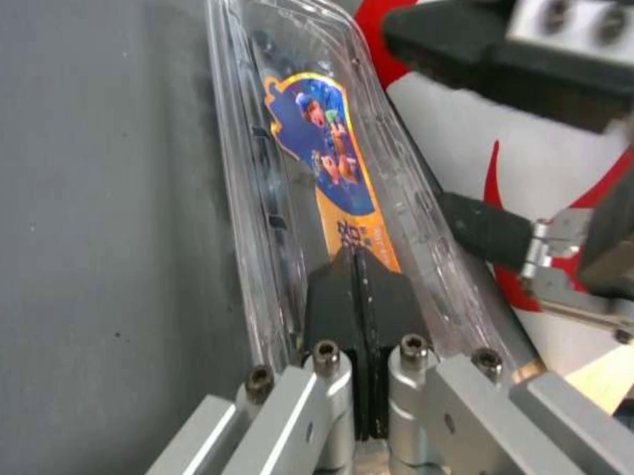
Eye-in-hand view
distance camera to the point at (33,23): 14.0 cm
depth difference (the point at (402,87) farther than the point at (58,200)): 18.9 cm
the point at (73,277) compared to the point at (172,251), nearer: the point at (73,277)
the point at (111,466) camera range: 8.9 cm
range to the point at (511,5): 8.7 cm
